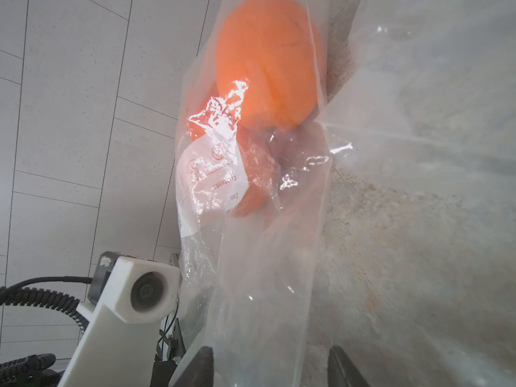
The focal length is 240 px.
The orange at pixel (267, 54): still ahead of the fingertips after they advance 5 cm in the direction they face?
yep
